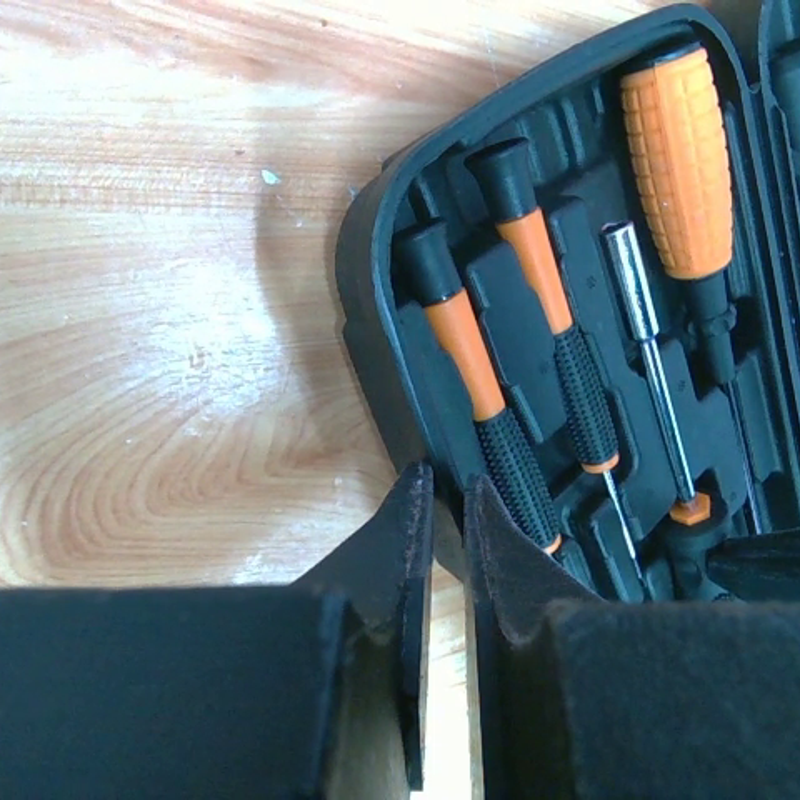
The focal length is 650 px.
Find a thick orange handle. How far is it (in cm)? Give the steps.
Position in the image: (672, 115)
Edge pixels: (662, 63), (704, 275)
Apparent span = √((704 - 662)² + (275 - 63)²) = 216 px
Actual span ≈ 5.9 cm
Distance = focal length × actual span / apparent span = 650 × 5.9 / 216 = 17.8 cm
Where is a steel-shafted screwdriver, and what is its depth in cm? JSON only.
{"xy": [499, 167], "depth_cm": 14.5}
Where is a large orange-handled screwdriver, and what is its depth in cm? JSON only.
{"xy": [420, 249], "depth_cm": 13.5}
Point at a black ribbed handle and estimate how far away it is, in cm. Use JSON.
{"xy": [592, 432], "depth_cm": 17.5}
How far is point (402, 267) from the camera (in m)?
0.14
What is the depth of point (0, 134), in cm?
11.1
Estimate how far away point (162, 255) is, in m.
0.13
